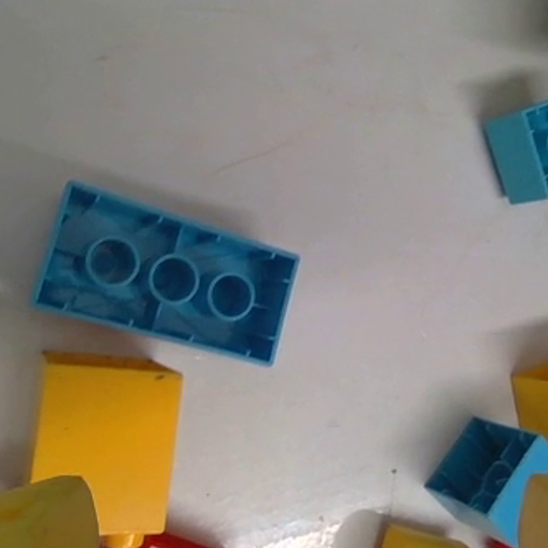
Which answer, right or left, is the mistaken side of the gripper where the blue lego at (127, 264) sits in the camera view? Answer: right
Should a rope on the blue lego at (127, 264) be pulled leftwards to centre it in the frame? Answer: no
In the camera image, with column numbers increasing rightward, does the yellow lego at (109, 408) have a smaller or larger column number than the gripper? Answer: smaller
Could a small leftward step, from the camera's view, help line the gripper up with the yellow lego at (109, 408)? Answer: yes
